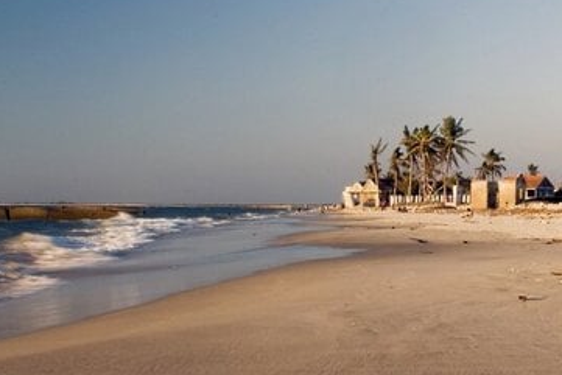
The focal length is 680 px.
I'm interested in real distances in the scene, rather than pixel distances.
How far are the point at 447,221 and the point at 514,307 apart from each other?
4224 centimetres

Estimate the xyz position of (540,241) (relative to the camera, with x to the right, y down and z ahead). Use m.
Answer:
(9.74, 2.05, 24.63)

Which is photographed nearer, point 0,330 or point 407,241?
point 0,330

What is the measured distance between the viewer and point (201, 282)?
51.7 feet

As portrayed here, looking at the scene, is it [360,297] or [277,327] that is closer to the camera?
[277,327]

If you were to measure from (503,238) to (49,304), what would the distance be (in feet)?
67.9

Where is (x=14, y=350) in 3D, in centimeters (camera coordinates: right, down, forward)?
(-302, 187, 798)

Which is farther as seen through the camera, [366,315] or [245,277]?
[245,277]

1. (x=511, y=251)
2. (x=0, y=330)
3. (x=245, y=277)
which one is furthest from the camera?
(x=511, y=251)

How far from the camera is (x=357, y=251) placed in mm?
24594

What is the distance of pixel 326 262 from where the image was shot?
781 inches

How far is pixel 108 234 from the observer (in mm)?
44869

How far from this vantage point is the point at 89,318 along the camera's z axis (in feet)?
35.7

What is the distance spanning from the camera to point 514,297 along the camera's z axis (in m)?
9.75

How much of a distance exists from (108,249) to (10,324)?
19.3 metres

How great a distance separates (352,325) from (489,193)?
7362cm

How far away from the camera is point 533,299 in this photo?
9500mm

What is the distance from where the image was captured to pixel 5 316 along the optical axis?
11568 mm

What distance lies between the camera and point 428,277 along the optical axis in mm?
13211

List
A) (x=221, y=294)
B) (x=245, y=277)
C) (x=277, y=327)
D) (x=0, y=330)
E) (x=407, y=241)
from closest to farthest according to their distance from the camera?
1. (x=277, y=327)
2. (x=0, y=330)
3. (x=221, y=294)
4. (x=245, y=277)
5. (x=407, y=241)

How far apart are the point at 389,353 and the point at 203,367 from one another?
1.80 meters

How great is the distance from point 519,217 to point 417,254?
33669mm

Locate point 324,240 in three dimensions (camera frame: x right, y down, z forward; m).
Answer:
(2.18, 2.63, 33.46)
